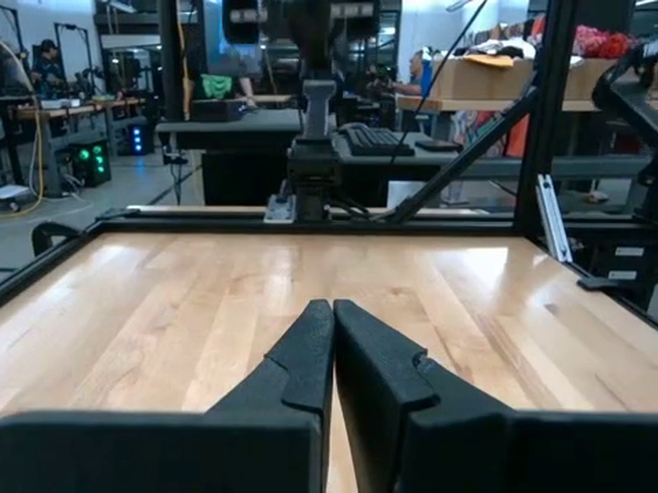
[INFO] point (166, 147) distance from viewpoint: 47 inches
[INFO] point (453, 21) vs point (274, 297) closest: point (274, 297)
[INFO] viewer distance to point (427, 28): 180 inches
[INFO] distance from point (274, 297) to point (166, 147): 32 inches
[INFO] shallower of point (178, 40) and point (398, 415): point (398, 415)
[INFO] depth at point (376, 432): 3 inches
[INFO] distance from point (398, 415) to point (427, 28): 201 inches
